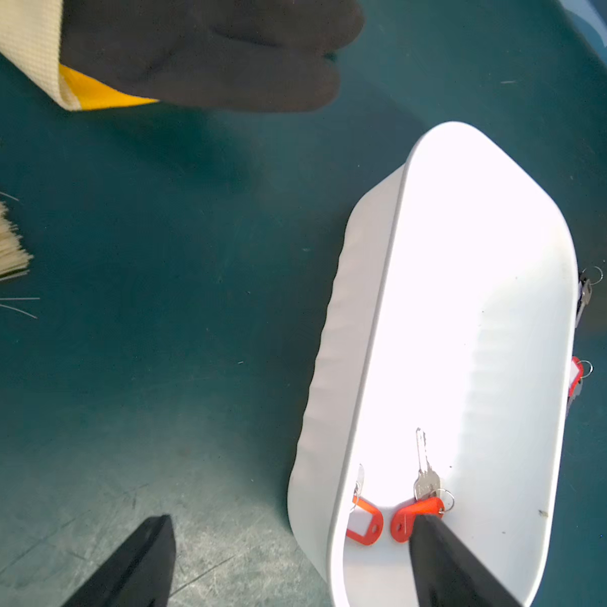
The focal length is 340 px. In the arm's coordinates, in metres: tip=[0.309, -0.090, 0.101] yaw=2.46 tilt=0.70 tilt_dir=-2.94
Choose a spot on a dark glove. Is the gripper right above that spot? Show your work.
Dark glove: at (205, 53)
Spot straight below the gripper: (210, 436)
Offset right in the image ~ -0.013 m
Offset up in the image ~ 0.159 m
Image right, in the arm's axes = (cos(yaw), sin(yaw)) = (cos(2.46), sin(2.46)) = (-0.777, 0.630)
Image up, in the arm's axes = (-sin(yaw), cos(yaw)) = (-0.630, -0.777)
Move = offset right * image right + offset up * image up = -0.013 * (-0.777, 0.630) + 0.159 * (-0.630, -0.777) = (-0.090, -0.132) m
New position = tip + move = (0.309, -0.090) + (-0.090, -0.132) = (0.219, -0.222) m
Length of the move = sqrt((-0.090)**2 + (-0.132)**2) = 0.160 m
Lined up (within 0.02 m)? 0.160 >= 0.02, so no
